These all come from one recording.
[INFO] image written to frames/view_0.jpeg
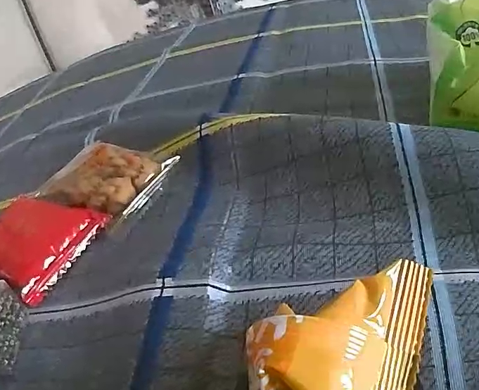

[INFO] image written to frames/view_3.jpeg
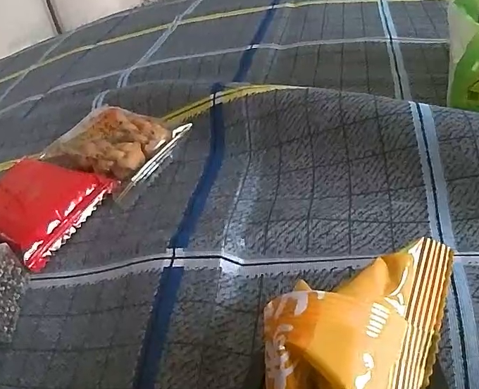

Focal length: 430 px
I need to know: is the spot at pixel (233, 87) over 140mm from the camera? Yes.
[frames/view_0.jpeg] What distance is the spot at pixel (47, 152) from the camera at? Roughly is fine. It's roughly 345mm from the lens.
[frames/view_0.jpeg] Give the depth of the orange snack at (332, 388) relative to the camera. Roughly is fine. It's 82mm away.
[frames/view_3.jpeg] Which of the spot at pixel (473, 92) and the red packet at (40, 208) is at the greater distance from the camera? It's the red packet at (40, 208).
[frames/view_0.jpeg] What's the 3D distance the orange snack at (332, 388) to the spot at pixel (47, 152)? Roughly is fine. About 331mm, straight-line.
